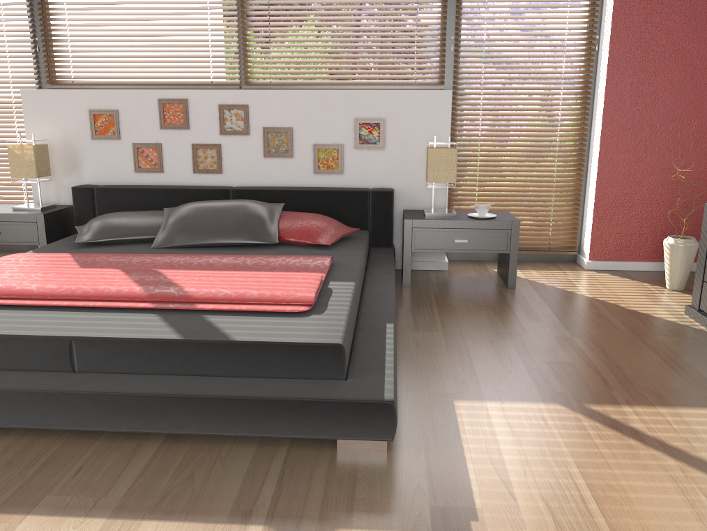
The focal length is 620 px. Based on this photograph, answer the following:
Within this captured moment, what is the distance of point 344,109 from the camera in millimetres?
4078

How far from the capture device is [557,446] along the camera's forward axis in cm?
200

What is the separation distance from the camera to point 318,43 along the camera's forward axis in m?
4.27

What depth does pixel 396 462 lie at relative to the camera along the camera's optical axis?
1.90m

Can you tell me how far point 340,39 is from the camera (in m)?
4.25

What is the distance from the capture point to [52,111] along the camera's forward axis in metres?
4.20

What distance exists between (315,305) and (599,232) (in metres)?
2.63

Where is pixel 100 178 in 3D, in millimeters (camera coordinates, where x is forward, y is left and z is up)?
(4288, 1753, 604)

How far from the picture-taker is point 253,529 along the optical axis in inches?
62.7

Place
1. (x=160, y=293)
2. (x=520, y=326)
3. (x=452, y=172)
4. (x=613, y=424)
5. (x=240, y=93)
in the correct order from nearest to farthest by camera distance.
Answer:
(x=613, y=424), (x=160, y=293), (x=520, y=326), (x=452, y=172), (x=240, y=93)

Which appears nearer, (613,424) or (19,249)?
(613,424)

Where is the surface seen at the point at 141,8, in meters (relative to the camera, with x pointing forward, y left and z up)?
(4.28, 1.47, 1.78)

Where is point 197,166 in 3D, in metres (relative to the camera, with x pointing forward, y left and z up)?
(4.23, 1.06, 0.68)

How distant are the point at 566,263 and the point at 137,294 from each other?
3.17 meters

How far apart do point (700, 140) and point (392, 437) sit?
3.35 meters

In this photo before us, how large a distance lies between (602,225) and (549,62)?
116cm

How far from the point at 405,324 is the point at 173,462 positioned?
1532 millimetres

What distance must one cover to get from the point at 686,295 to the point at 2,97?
15.8 ft

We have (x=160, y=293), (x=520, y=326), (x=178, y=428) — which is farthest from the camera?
(x=520, y=326)

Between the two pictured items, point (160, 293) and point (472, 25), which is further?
point (472, 25)

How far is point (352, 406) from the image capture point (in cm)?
190

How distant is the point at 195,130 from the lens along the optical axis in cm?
417

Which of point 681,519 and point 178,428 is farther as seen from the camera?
point 178,428
